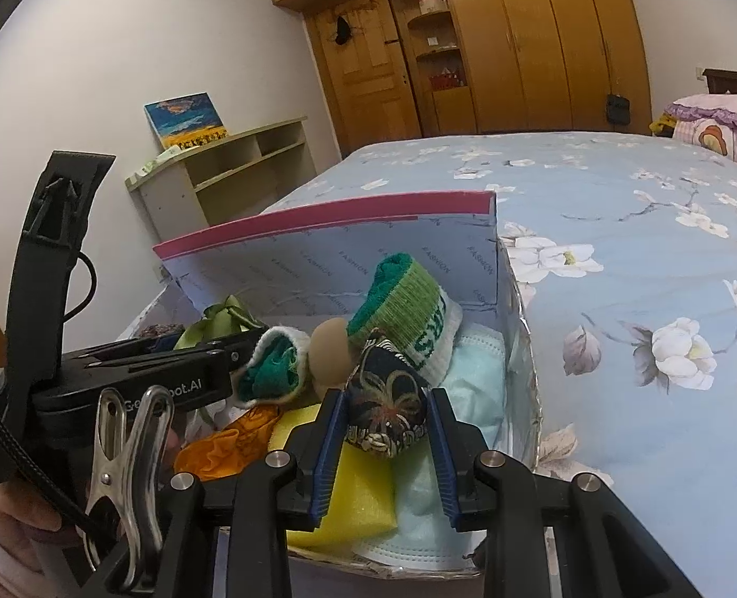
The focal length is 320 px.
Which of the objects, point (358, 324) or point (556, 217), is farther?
point (556, 217)

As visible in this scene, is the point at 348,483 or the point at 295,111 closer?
the point at 348,483

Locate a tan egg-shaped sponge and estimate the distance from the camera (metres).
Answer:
[329,357], 0.157 metres

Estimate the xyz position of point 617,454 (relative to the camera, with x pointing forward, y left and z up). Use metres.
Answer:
(0.104, -0.116, -0.072)

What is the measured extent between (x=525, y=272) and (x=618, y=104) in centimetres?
273.4

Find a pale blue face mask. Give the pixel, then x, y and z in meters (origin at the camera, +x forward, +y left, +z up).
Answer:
(473, 383), at (0.139, -0.048, -0.038)

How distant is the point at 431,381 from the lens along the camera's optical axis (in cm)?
13.8

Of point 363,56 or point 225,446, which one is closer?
point 225,446

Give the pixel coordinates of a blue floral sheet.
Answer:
[652,277]

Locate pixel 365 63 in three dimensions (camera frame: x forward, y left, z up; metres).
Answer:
(2.588, 0.076, 2.343)

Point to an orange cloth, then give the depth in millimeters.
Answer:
[227, 445], 136 millimeters

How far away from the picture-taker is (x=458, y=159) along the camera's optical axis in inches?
26.45

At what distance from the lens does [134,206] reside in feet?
3.872

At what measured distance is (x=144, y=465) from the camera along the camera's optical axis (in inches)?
2.49

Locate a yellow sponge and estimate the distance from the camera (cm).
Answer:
[357, 488], 10.9 cm

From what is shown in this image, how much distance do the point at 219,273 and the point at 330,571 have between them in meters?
0.225

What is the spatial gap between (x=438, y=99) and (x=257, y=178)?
1.661m

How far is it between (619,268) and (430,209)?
0.183 m

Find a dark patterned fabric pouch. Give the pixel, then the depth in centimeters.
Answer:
(386,409), 10.7 centimeters

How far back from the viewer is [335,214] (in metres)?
0.182

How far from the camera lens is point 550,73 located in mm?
1768

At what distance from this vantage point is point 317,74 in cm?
273.6

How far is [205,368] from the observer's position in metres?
0.132
